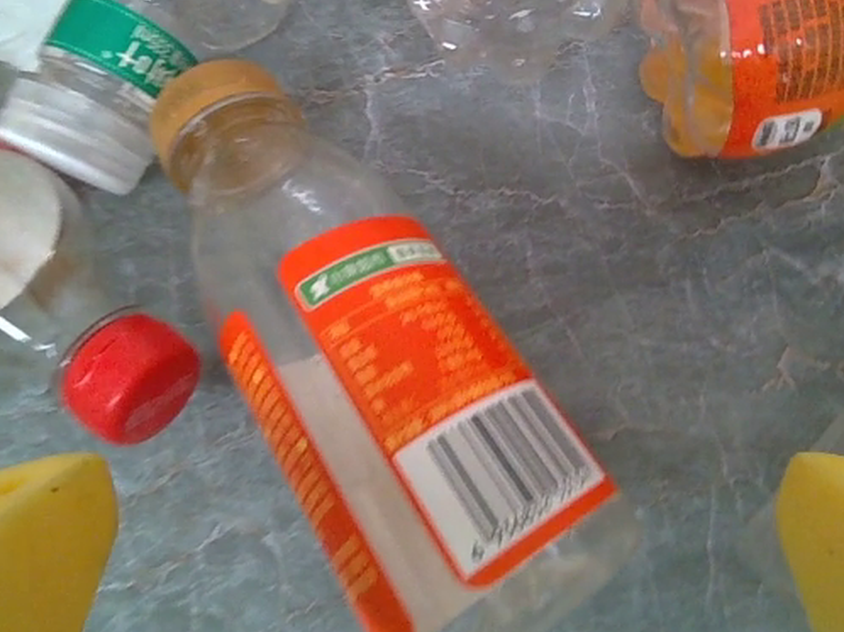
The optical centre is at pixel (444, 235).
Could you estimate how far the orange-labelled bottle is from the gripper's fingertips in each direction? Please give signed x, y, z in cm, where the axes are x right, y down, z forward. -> (-1.1, 0.3, 2.7)
